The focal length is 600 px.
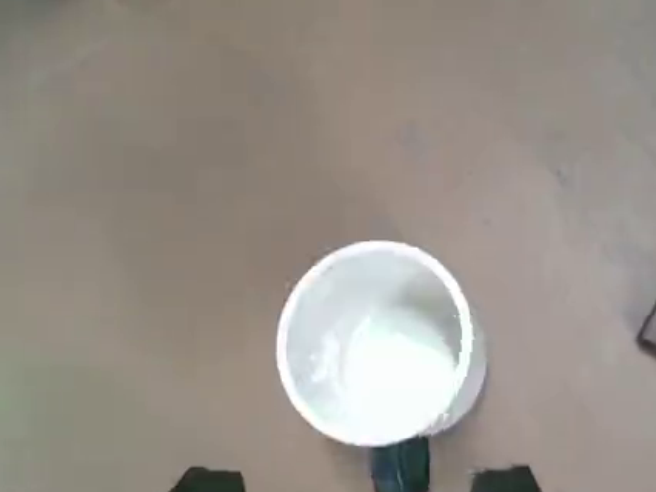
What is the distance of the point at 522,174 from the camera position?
359 millimetres

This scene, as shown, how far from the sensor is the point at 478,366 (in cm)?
30.3

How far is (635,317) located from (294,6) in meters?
0.33

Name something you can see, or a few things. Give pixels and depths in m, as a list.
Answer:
- cup [381, 342]: 0.355 m

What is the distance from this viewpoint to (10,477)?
0.43 m

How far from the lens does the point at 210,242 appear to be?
16.91 inches

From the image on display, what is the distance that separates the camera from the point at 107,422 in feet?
1.36

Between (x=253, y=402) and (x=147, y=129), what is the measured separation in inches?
9.18

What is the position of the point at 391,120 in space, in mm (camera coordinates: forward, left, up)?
(406, -44, 84)

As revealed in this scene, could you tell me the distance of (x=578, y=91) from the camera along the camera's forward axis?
1.192 ft

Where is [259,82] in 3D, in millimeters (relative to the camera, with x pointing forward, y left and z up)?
(458, 49, 120)

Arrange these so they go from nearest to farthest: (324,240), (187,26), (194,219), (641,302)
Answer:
1. (641,302)
2. (324,240)
3. (194,219)
4. (187,26)

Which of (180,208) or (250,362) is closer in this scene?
(250,362)

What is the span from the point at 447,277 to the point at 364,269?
0.167ft

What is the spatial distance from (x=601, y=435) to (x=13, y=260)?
44.5 cm

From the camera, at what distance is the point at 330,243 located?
39.4 centimetres

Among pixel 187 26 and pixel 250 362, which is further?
pixel 187 26

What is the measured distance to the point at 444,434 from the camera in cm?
32.8
